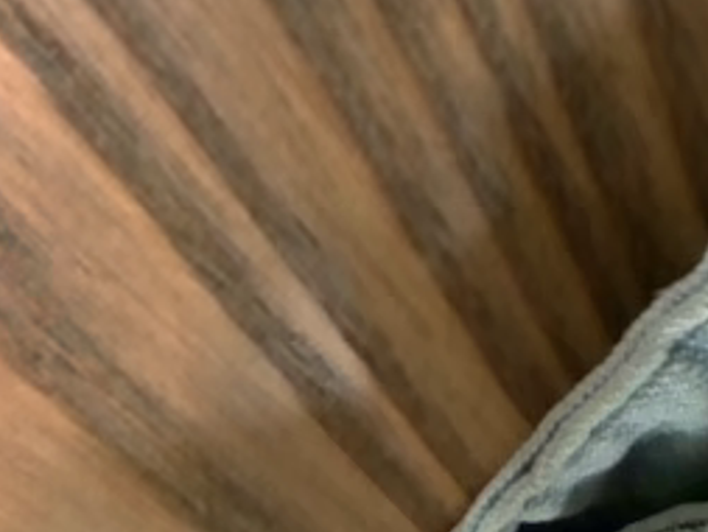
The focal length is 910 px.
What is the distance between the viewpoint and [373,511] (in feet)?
0.342

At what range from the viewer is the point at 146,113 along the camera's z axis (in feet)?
0.248

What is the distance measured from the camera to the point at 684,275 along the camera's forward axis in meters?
0.081

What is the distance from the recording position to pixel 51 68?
0.242ft

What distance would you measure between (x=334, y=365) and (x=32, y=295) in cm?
2.9

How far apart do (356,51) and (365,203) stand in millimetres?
14

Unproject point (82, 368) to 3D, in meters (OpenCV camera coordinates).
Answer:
(-0.026, 0.010, 0.092)

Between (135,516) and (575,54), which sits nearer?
(575,54)

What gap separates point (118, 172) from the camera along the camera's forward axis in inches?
3.10

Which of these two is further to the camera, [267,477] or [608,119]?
[267,477]

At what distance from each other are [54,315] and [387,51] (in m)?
0.041

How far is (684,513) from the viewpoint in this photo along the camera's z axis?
3.37 inches

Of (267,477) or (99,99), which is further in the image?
(267,477)

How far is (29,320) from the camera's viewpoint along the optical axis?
8.9cm

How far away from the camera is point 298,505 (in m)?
0.104

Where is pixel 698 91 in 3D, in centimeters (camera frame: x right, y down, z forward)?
(2.8, -1.4, 7.1)

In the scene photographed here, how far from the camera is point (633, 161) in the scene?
75 mm

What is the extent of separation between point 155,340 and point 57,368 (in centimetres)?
1.1

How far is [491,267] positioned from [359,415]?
23mm

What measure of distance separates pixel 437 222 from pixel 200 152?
21 millimetres

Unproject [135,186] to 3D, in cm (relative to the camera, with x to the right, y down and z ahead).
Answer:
(-1.8, -0.6, 7.9)
